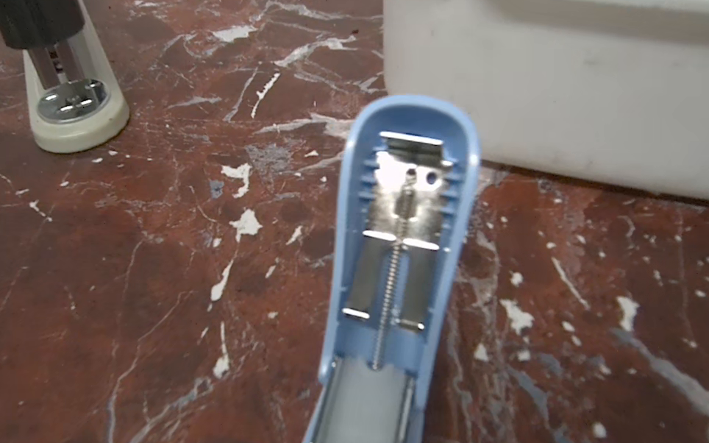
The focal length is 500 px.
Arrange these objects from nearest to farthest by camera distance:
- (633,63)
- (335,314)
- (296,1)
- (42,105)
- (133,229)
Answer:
(335,314), (633,63), (133,229), (42,105), (296,1)

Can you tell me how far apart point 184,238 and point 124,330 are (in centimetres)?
3.3

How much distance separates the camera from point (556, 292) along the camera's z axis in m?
0.14

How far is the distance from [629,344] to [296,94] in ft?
0.46

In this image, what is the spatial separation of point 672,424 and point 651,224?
0.198ft

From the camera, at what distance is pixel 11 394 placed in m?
0.12

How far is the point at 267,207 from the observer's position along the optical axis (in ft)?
0.53

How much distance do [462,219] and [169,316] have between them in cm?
8.3

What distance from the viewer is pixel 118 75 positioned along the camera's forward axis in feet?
0.70

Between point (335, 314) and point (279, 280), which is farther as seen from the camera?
point (279, 280)

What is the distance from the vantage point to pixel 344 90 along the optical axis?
208 millimetres

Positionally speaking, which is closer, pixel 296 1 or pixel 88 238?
pixel 88 238

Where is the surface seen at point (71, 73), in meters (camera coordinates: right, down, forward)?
(-0.106, -0.051, 0.173)

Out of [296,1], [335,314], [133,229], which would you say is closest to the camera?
[335,314]

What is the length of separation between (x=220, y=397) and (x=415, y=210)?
64 mm

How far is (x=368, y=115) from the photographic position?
103 mm

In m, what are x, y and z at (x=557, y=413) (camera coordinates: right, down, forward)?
(0.045, 0.041, 0.122)

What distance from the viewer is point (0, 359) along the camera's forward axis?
0.12 m

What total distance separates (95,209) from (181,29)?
0.399ft

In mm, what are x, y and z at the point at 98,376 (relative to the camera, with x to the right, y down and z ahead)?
(-66, 37, 121)

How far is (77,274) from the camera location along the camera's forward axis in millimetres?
141

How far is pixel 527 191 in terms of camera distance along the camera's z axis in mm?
170
